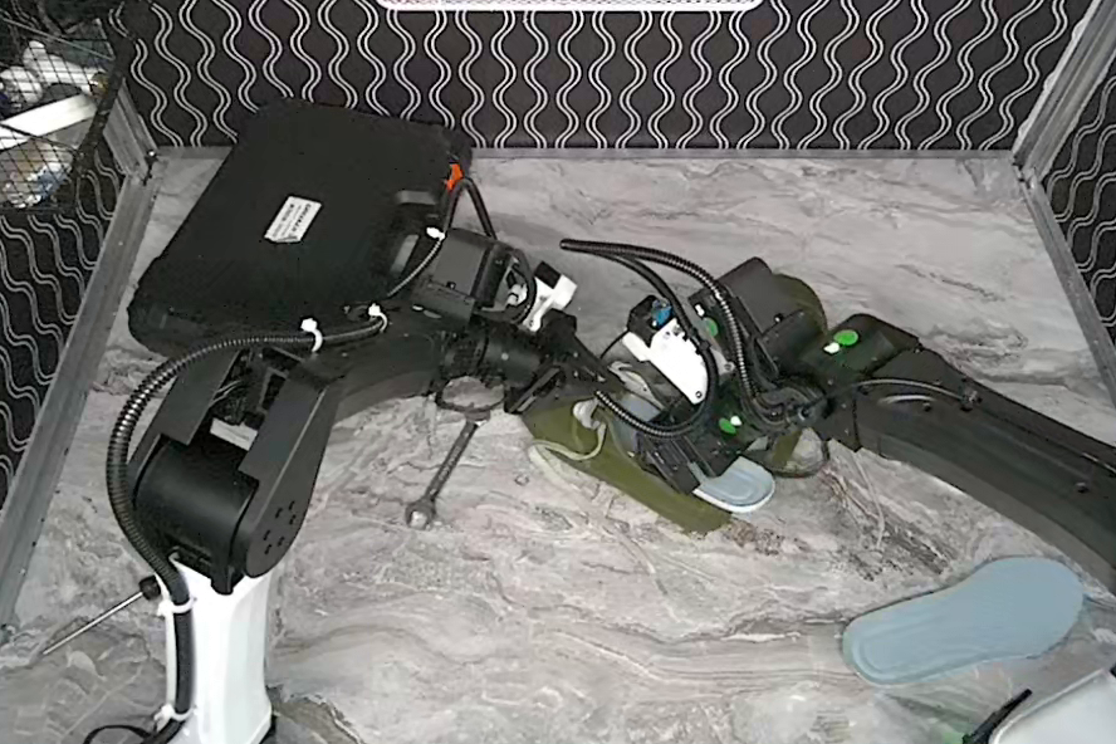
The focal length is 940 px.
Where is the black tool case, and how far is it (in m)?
(290, 238), 1.049 m
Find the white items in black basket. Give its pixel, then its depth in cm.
(43, 96), 86.8 cm
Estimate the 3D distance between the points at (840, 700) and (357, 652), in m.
0.430
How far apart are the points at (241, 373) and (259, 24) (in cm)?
66.5
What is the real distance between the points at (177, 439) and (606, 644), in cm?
47.8
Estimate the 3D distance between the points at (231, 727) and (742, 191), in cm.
84.3
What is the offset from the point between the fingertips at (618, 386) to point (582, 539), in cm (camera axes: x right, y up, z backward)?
-3.6, -14.7, 0.8
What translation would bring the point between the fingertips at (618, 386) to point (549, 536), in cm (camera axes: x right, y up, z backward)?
-6.8, -14.5, 0.5
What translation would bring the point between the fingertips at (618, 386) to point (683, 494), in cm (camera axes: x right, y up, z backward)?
4.0, -6.8, 14.8
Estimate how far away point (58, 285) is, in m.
1.085
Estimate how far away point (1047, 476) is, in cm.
50.1
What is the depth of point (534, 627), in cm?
85.5
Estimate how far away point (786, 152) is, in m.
1.267
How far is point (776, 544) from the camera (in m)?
0.906
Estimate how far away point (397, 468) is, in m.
0.955
